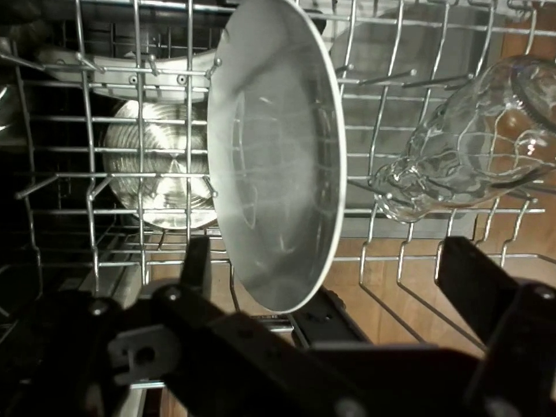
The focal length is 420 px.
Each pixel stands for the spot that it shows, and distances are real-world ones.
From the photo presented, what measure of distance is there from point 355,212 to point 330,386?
33.0cm

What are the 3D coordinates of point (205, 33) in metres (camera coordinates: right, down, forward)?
(-0.060, -0.146, 0.351)

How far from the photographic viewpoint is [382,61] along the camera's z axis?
406mm

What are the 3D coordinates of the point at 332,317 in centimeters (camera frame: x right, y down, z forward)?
(4.4, 9.0, 35.4)

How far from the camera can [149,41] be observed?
0.350 m

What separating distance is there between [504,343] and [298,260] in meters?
0.157

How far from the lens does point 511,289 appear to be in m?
0.128

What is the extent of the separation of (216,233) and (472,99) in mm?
247

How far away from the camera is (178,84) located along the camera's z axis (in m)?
0.363

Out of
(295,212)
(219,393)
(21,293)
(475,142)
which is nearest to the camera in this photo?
(219,393)

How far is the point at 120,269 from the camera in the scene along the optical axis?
39.6 centimetres

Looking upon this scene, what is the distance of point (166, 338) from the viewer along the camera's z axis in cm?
11.1

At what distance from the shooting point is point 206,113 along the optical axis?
1.247 ft

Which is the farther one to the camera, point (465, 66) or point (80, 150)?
point (465, 66)

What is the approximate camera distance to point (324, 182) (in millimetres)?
215

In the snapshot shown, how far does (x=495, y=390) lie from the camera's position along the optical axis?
0.246 ft

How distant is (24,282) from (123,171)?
0.126m

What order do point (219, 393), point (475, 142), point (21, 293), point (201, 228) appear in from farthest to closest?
point (201, 228), point (21, 293), point (475, 142), point (219, 393)

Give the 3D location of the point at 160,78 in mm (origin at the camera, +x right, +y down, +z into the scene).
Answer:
(-101, -111, 358)

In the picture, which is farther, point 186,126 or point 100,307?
point 186,126

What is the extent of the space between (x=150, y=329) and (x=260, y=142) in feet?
0.658

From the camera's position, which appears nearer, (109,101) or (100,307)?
(100,307)

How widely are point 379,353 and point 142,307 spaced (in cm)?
6.2
